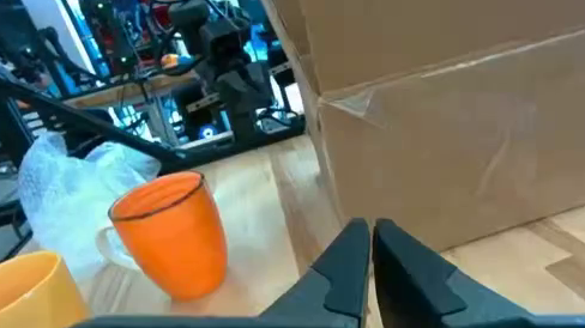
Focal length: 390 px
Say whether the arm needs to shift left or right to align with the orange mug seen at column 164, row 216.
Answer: Left
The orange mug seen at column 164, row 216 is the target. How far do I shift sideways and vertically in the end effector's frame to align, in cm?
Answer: 16.0 cm left, 9.0 cm down
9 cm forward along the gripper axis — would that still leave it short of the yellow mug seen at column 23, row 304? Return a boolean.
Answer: True
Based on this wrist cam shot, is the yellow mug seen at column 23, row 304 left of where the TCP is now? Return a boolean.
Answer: True
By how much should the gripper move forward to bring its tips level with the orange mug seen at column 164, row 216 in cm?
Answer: 19.4 cm
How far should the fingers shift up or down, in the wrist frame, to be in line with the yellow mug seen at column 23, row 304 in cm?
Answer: 12.0 cm down
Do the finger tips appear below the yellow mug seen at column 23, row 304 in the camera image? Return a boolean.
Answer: False
